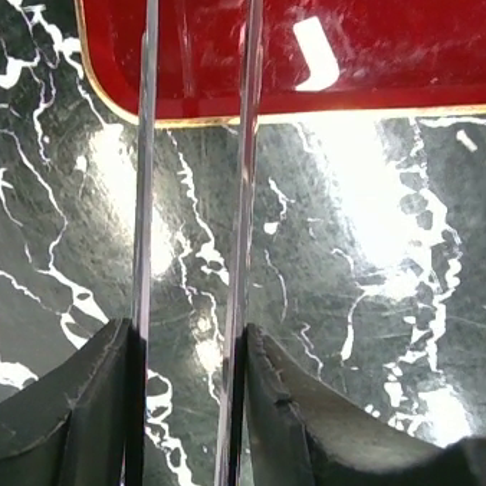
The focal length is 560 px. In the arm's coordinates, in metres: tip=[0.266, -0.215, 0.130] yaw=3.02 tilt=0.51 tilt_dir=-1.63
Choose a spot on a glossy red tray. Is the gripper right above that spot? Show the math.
Glossy red tray: at (397, 10)
Going straight down, the gripper lands at: (201, 218)
Error right in the picture ~ 0.077 m
Error up in the picture ~ 0.089 m
Picture right, in the arm's axes = (cos(yaw), sin(yaw)) = (cos(3.02), sin(3.02)) = (-0.993, 0.121)
Picture up, in the arm's axes = (-sin(yaw), cos(yaw)) = (-0.121, -0.993)
Move = error right * picture right + error up * picture up = 0.077 * (-0.993, 0.121) + 0.089 * (-0.121, -0.993) = (-0.087, -0.079) m
Goal = tip + move = (0.266, -0.215) + (-0.087, -0.079) = (0.179, -0.294) m
Length of the move = sqrt((-0.087)**2 + (-0.079)**2) = 0.118 m
Lined up (within 0.02 m)? 0.118 >= 0.02, so no
